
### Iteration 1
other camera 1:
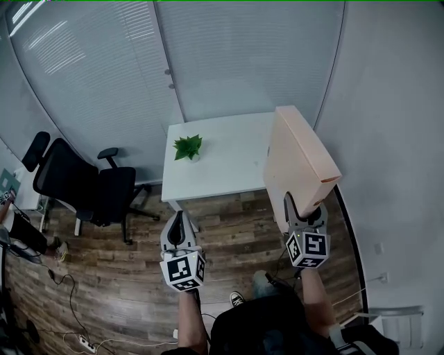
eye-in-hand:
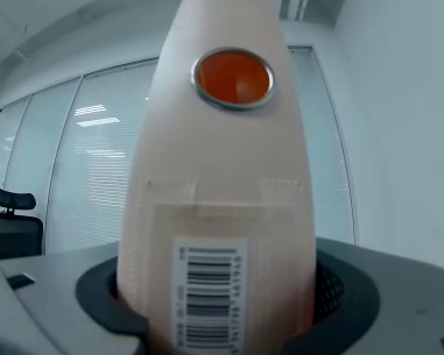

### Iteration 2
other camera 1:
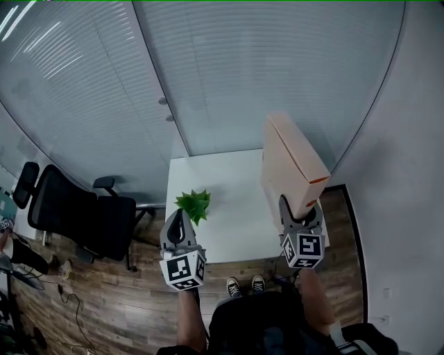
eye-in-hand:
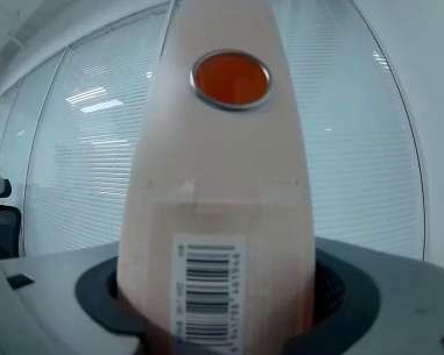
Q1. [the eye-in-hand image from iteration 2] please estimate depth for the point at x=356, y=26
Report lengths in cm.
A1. Roughly 55.3 cm

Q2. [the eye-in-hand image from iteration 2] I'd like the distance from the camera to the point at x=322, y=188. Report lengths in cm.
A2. Roughly 56.8 cm

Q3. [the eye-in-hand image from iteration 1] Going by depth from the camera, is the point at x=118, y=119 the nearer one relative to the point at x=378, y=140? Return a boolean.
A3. False

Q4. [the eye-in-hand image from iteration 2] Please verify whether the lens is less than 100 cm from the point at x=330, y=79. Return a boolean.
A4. True

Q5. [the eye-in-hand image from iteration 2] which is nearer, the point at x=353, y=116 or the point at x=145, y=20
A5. The point at x=353, y=116

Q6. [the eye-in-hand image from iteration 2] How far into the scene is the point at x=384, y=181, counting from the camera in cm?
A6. Roughly 51.8 cm

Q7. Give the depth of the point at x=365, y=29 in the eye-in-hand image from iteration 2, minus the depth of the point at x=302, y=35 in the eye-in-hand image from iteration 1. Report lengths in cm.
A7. -57.4 cm

